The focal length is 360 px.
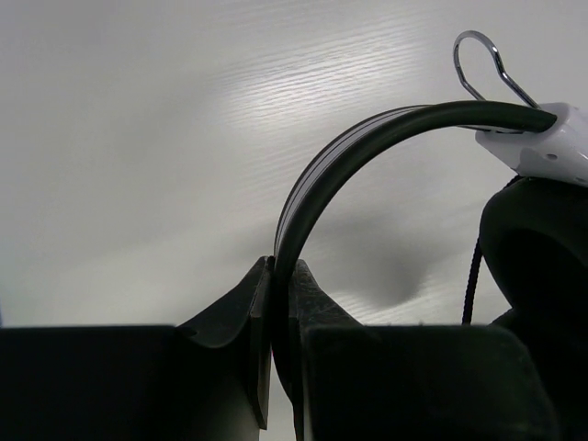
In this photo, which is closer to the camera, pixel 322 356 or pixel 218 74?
pixel 322 356

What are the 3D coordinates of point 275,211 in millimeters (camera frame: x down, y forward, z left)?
(-11, 273, 16)

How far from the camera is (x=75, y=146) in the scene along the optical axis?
0.248m

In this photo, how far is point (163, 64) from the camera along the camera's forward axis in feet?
0.827

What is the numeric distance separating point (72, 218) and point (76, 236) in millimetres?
13

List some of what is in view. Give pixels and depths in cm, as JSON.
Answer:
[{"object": "earcup", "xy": [537, 243], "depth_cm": 15.1}, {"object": "white slider", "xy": [549, 147], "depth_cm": 12.1}, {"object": "dark headband", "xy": [332, 170], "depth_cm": 11.9}]

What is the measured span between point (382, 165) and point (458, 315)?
143mm

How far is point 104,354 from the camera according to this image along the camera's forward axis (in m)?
0.033

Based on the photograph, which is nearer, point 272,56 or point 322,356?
point 322,356

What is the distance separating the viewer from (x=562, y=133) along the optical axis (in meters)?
0.117

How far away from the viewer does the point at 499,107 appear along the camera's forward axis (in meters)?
0.115

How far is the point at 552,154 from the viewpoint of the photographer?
0.122m

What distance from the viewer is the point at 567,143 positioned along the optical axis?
118 mm

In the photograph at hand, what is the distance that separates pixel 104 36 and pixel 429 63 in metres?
0.240

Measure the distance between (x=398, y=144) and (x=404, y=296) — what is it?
0.402ft

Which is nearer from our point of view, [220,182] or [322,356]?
[322,356]

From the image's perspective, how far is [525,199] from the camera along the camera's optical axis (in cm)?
14.9

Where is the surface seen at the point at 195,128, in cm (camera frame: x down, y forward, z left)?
(-7.0, 25.9, 7.3)
